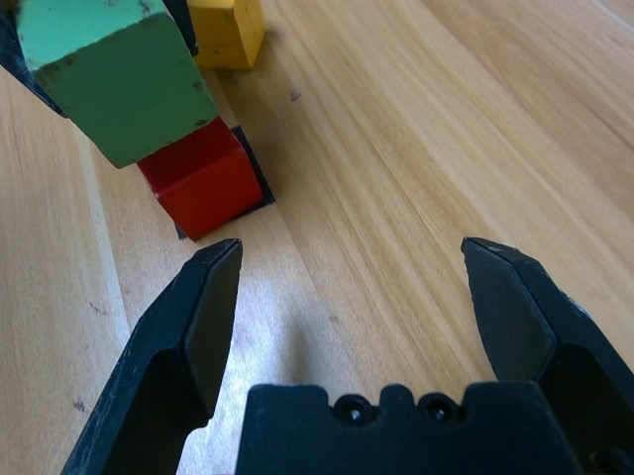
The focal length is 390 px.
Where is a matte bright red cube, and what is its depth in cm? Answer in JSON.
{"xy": [205, 178], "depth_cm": 16.0}
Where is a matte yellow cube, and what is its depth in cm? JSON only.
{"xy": [225, 31], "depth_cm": 21.6}
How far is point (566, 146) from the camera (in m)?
0.194
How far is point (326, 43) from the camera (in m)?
0.244
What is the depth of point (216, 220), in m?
0.182
